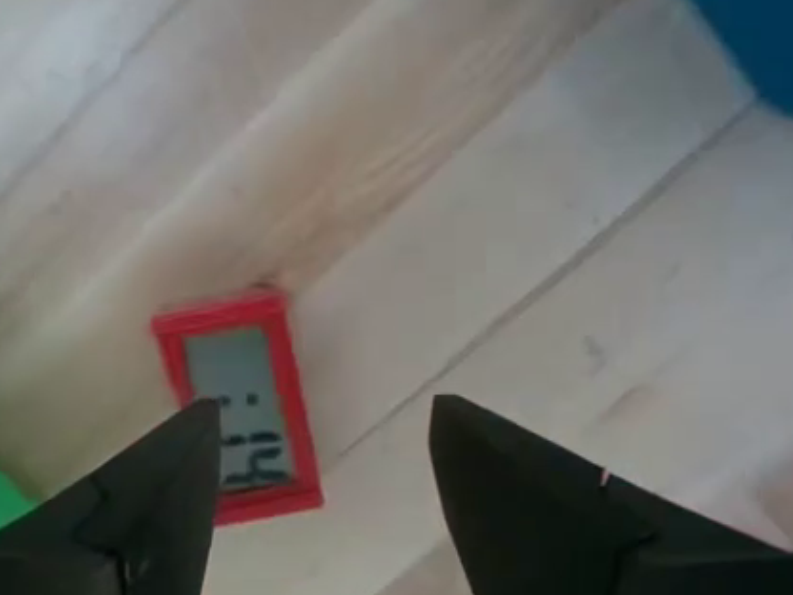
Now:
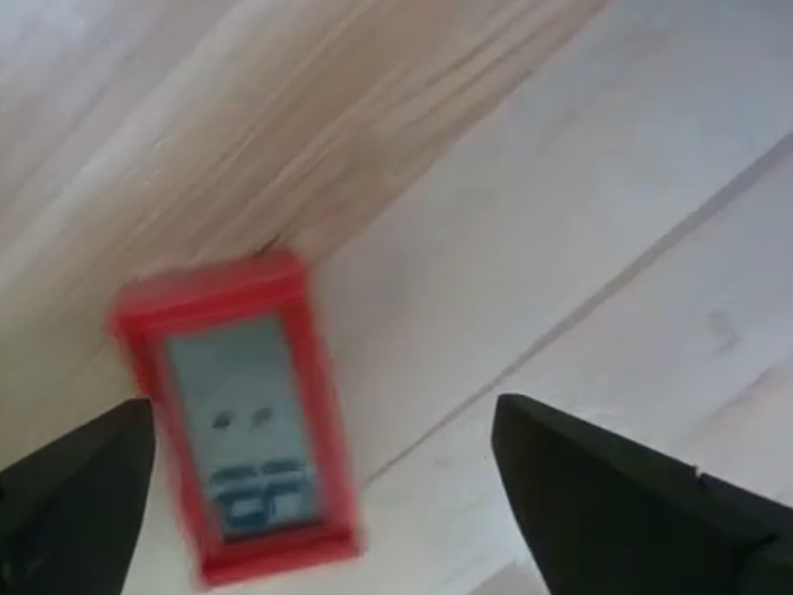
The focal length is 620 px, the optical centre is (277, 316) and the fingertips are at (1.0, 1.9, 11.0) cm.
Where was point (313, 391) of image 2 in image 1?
[288, 383]
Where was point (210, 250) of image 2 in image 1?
[220, 283]
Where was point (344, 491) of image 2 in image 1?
[307, 458]
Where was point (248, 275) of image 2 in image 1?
[243, 298]
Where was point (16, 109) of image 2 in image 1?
[99, 193]
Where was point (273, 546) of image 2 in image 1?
[256, 497]
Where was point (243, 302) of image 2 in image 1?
[237, 317]
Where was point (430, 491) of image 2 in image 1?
[380, 466]
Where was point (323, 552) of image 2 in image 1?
[292, 503]
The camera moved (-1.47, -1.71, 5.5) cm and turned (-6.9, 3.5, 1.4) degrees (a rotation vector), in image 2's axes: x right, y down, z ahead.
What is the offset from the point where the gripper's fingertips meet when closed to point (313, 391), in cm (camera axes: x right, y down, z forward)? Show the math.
Match in image 1: (288, 383)
Lens distortion: small
With the camera's turn undone = (288, 383) rotated by (6.9, -3.5, -1.4) degrees = (251, 308)
Disparity in y = 308 - 391 = -83 px
Pixels from centre = 308 - 316 = -8 px
Depth = (focal length * move down - pixels from centre * move ahead) / disparity = (620 * (-1.71) - (-8) * 5.5) / (-83) = (-1060.2 - (-44)) / (-83) = -1016.2 / (-83) = 12.2 cm
Right of the camera = (x - centre x) * depth / focal length = (313 - 277) * 12.2 / 620 = 0.7 cm
Down from the camera = (y - centre y) * depth / focal length = (391 - 316) * 12.2 / 620 = 1.5 cm
From the fingertips = (right, down, depth) - fingertips = (0.7, 1.5, 12.2) - (1.0, 1.9, 11.0) = (-0.3, -0.4, 1.2) cm
Between the fingers? maybe
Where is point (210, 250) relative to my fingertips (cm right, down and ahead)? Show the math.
Match in image 1: (220, 283)
Lens distortion: small
With the camera's turn undone = (220, 283) rotated by (6.9, -3.5, -1.4) degrees = (179, 209)
Disparity in y = 209 - 250 = -41 px
Pixels from centre = 209 - 316 = -107 px
Depth = (focal length * move down - pixels from centre * move ahead) / disparity = (620 * (-1.71) - (-107) * 5.5) / (-41) = (-1060.2 - (-588.5)) / (-41) = -471.7 / (-41) = 11.5 cm
Right of the camera = (x - centre x) * depth / focal length = (210 - 277) * 11.5 / 620 = -1.2 cm
Down from the camera = (y - centre y) * depth / focal length = (250 - 316) * 11.5 / 620 = -1.2 cm
From the fingertips = (right, down, depth) - fingertips = (-1.2, -1.2, 11.5) - (1.0, 1.9, 11.0) = (-2.2, -3.1, 0.5) cm
Between the fingers? no
